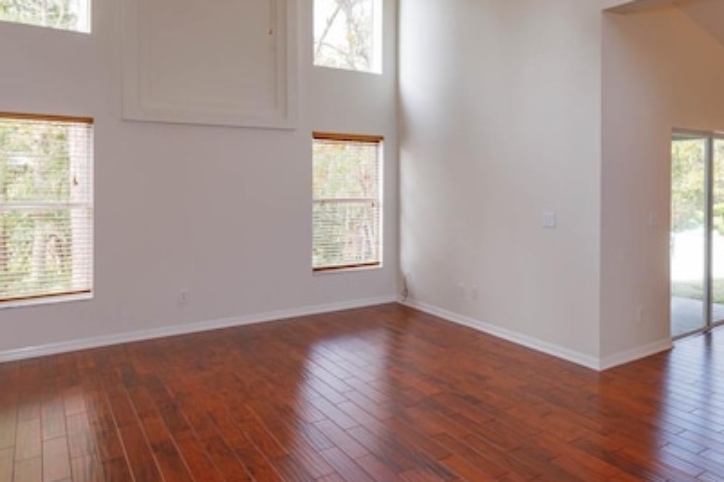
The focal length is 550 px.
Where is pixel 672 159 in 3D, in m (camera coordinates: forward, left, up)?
(4.70, -2.87, 0.74)

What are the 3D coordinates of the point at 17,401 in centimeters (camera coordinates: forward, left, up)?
(424, 229, -106)

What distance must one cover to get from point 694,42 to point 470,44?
2.13m

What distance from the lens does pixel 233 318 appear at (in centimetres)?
605

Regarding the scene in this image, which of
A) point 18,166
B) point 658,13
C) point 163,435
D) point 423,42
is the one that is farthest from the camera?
point 423,42

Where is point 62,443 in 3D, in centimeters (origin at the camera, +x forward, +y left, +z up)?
(355, 167, -113)

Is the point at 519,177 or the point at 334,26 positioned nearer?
the point at 519,177

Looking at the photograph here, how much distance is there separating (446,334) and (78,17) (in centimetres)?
447

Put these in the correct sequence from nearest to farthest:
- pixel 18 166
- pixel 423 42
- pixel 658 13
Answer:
pixel 658 13 < pixel 18 166 < pixel 423 42

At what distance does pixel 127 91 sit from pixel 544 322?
171 inches

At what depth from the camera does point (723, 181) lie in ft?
17.4

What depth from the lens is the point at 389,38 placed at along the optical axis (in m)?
6.54

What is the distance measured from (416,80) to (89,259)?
3.77 meters

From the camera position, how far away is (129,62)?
5335 mm

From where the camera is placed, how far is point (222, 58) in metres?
5.77

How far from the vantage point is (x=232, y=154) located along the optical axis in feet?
19.3

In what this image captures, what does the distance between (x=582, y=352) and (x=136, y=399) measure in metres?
3.33

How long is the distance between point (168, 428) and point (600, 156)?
3523 millimetres

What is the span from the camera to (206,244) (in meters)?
5.85

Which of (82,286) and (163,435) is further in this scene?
(82,286)

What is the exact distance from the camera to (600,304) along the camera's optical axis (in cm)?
423

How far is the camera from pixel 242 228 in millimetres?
5990
